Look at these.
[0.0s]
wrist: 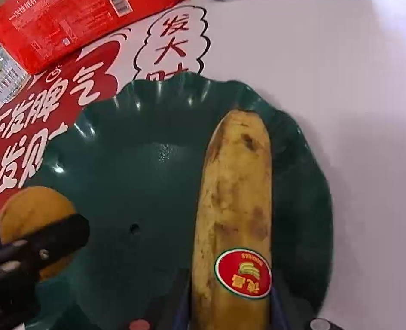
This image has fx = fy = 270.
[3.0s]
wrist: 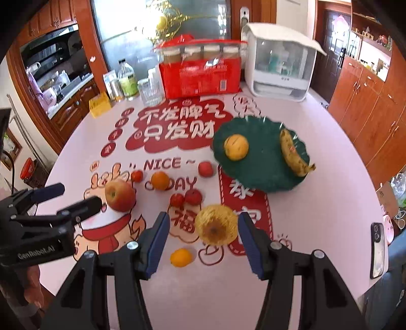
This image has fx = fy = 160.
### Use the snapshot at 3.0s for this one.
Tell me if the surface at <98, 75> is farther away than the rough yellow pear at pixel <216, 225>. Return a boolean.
True

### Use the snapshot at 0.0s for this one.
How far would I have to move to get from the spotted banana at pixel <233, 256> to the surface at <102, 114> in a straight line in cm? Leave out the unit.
16.8

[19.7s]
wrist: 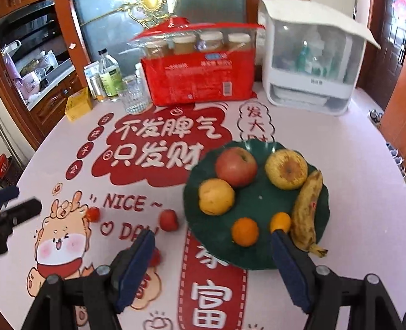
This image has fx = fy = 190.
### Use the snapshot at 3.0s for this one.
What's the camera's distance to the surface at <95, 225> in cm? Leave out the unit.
27.2

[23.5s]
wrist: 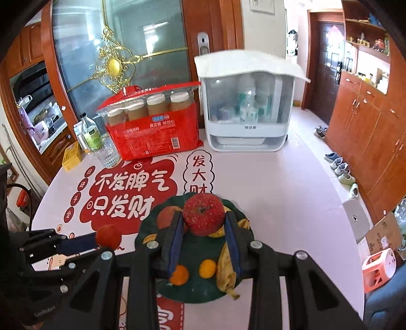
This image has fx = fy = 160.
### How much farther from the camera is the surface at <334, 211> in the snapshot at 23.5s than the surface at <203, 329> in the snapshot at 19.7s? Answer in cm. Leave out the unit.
11.0

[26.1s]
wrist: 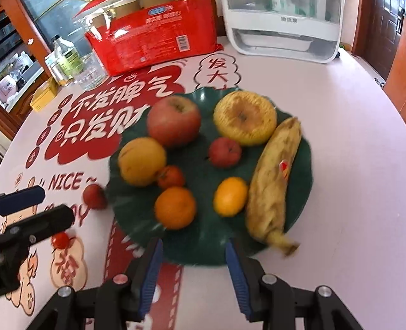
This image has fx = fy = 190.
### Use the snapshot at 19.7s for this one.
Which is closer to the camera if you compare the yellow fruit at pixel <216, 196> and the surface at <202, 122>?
yellow fruit at pixel <216, 196>

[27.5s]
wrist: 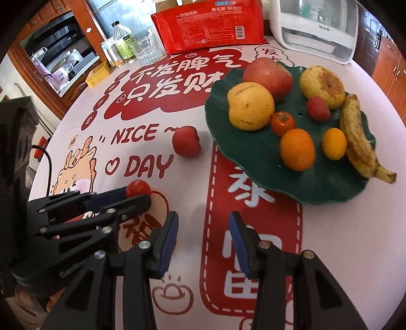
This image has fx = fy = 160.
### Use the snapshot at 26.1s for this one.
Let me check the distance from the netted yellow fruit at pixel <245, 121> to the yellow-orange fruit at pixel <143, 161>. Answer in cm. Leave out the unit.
11.3

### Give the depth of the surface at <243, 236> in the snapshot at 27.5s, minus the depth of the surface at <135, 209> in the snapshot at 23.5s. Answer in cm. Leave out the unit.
-28.3

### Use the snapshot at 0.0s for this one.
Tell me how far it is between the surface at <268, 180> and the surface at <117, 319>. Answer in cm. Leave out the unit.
12.5

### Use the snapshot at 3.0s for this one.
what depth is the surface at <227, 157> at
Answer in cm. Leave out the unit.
33.5

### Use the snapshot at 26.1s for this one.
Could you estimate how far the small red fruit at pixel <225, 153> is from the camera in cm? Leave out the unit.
19.3

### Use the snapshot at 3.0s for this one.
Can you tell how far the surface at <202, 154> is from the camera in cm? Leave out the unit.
36.3

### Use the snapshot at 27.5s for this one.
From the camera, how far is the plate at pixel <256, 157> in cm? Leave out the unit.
14.3

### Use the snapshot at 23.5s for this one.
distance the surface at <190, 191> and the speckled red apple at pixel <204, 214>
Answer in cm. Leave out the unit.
25.2

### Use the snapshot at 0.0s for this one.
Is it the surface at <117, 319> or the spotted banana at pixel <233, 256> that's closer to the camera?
spotted banana at pixel <233, 256>

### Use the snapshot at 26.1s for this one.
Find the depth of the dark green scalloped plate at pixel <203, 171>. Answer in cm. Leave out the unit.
21.9

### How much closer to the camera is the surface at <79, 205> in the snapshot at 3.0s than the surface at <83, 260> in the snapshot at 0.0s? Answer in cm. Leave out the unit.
6.1

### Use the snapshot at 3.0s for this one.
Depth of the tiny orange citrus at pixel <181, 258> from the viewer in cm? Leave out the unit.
21.6

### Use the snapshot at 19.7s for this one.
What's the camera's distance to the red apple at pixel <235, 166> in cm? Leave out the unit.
28.4

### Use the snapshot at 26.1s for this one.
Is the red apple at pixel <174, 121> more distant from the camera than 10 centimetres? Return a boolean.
True

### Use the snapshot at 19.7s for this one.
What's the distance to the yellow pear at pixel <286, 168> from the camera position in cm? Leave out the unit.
27.5

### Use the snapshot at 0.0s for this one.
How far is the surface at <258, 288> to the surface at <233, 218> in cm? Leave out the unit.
2.8

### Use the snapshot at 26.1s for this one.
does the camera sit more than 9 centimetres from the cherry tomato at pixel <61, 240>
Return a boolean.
True

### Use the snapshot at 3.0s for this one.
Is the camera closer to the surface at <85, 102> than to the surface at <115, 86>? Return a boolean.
False

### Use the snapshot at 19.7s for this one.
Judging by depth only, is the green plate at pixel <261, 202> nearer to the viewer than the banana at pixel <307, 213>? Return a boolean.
False

